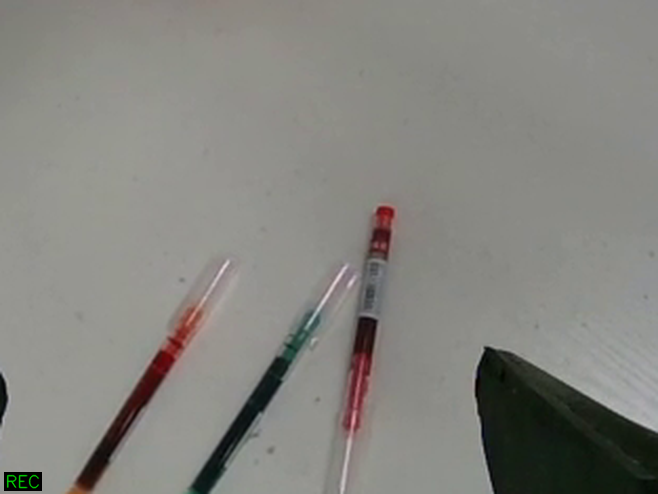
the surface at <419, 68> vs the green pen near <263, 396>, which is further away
the surface at <419, 68>
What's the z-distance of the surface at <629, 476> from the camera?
around 90 mm
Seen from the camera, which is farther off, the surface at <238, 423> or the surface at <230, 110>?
the surface at <230, 110>
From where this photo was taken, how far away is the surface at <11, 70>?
around 483 mm
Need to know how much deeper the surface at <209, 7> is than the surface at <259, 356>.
around 83 mm
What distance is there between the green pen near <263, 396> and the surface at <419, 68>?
around 193 mm
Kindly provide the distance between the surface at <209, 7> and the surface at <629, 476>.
around 438 mm
